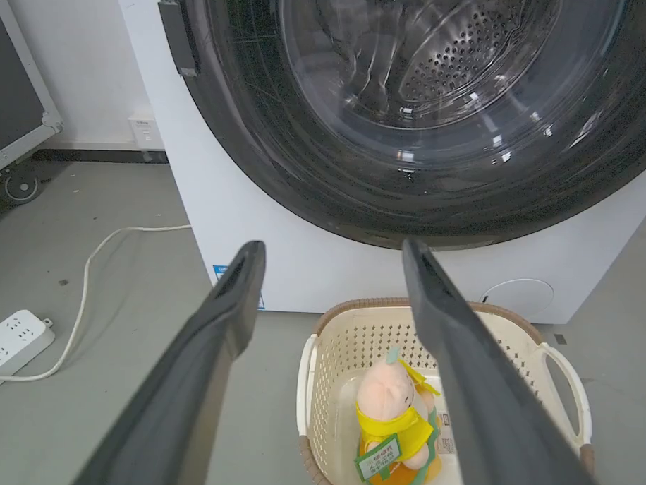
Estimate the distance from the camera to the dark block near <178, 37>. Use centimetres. approx. 29.1 cm
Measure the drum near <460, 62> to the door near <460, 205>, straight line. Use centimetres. approx. 15.3 cm
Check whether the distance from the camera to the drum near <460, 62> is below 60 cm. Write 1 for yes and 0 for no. 1
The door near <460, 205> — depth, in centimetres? approx. 37.6 cm
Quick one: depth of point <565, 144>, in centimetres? approx. 32.5 cm
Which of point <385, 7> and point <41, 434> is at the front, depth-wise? point <385, 7>
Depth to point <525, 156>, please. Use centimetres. approx. 34.6 cm
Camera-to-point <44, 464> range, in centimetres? approx. 48.3 cm
